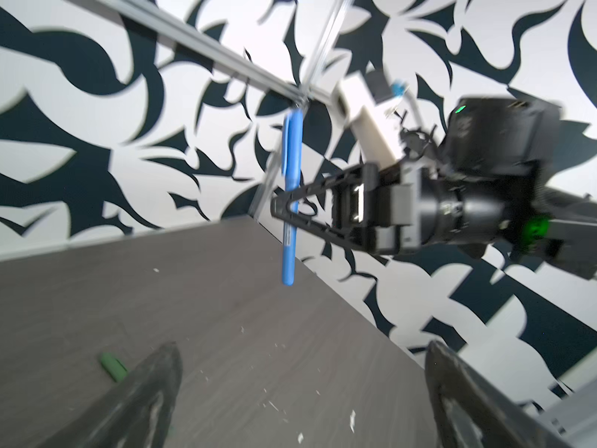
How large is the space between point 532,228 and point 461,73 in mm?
551

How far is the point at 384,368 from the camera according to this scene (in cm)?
59.1

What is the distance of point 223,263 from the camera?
0.634 metres

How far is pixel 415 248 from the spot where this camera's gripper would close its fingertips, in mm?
119

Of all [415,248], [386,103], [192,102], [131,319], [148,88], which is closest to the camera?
[415,248]

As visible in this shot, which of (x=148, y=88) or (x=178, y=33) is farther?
(x=148, y=88)

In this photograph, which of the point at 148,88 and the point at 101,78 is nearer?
the point at 101,78

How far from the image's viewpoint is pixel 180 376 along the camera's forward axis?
98 mm

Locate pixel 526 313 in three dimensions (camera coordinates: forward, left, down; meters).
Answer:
(0.583, -0.529, 0.194)

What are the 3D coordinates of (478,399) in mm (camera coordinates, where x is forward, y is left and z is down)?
(66, -47, 43)

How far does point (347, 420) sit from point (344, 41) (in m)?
0.865

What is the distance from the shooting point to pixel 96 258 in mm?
479

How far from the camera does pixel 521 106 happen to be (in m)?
0.178

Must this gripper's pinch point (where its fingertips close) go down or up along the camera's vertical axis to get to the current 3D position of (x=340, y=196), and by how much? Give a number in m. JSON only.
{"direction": "up", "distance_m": 0.070}

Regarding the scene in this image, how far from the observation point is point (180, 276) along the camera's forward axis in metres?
0.535

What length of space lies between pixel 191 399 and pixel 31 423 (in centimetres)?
16.6

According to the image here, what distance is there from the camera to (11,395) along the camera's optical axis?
29.1cm

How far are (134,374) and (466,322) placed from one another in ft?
2.538

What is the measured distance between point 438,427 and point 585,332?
2.433ft

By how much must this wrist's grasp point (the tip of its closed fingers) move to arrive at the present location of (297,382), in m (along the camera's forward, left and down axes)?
(0.367, 0.001, 0.220)

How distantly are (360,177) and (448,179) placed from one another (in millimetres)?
85

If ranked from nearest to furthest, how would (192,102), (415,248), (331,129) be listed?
1. (415,248)
2. (192,102)
3. (331,129)

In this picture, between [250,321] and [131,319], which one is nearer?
[131,319]

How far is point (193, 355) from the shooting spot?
1.369 feet

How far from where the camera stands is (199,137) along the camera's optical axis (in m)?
0.607

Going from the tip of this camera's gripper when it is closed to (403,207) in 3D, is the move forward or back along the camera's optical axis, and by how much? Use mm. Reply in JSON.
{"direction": "forward", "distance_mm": 79}

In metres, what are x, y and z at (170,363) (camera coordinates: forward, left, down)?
(0.089, 0.044, 0.045)
